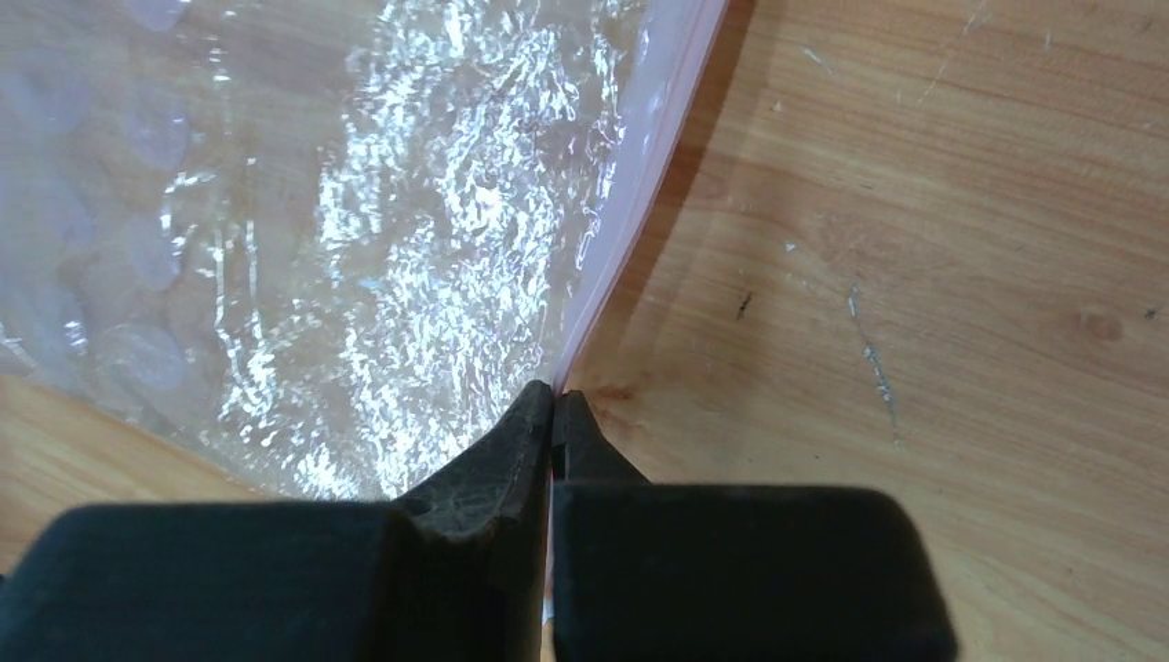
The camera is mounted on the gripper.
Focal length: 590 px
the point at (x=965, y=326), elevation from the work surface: 0.0 inches
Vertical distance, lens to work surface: 5.6 inches
